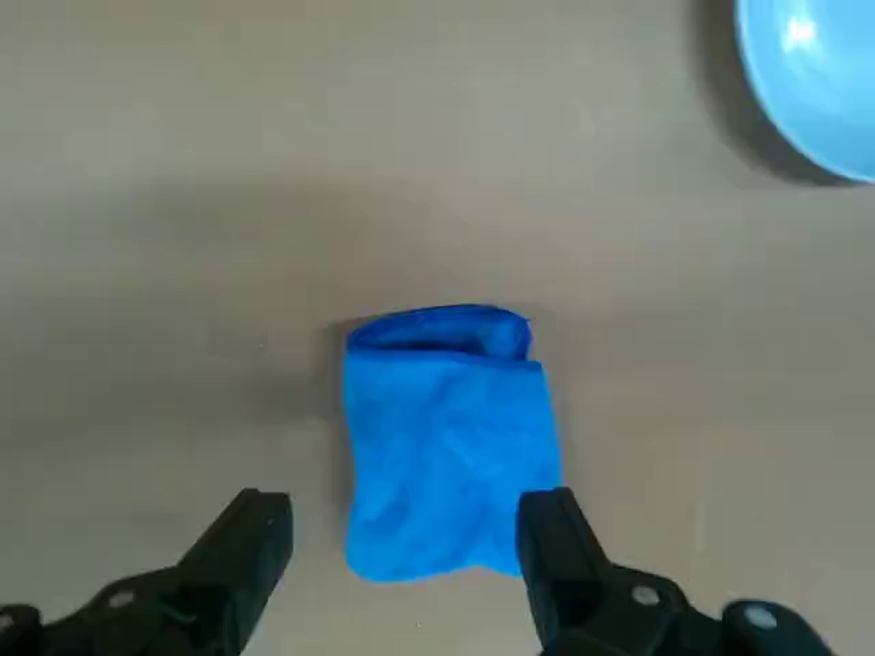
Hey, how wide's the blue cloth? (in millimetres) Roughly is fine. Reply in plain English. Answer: The width across the blue cloth works out to 108 mm.
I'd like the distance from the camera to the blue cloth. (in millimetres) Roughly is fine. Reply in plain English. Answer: As far as I can tell, the blue cloth is 262 mm from the camera.
